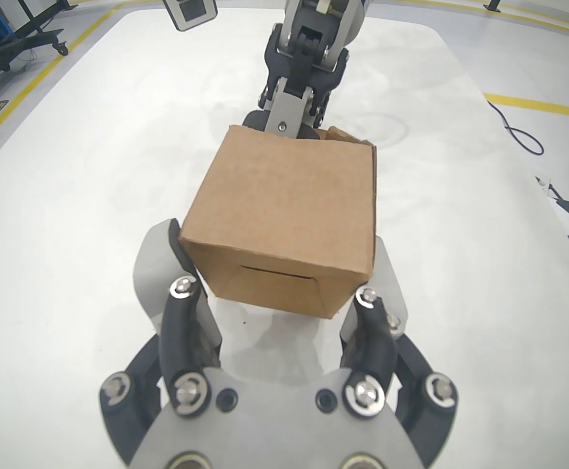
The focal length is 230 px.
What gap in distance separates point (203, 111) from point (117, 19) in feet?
9.33

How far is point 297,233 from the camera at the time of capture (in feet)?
0.29

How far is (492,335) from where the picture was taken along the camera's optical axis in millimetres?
156

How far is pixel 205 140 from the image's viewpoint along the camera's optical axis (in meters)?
0.24

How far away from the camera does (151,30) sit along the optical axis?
1.215 feet

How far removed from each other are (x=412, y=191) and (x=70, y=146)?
1.155 feet

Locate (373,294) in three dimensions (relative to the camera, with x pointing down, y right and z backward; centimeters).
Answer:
(2.2, 3.3, -8.6)

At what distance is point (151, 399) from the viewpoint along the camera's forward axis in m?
0.07

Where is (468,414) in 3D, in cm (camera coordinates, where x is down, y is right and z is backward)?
(11.0, 11.2, -13.2)

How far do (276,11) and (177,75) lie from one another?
26.4cm

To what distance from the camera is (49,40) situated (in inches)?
59.84

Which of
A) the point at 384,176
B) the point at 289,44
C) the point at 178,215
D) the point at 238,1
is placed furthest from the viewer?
the point at 238,1

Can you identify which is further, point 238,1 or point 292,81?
point 238,1

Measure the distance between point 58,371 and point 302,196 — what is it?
0.616ft

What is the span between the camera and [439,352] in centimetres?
15.0

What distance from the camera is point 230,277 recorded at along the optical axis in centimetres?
11.0

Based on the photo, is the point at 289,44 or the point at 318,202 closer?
the point at 318,202

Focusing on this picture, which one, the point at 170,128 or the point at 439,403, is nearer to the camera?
the point at 439,403

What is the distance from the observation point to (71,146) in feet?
0.76

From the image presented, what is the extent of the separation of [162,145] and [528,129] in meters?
1.80

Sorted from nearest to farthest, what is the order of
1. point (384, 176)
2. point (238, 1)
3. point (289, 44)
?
point (289, 44) < point (384, 176) < point (238, 1)

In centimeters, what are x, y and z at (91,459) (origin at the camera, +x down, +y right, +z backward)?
(12.6, -10.8, -11.2)

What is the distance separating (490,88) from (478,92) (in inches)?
63.64
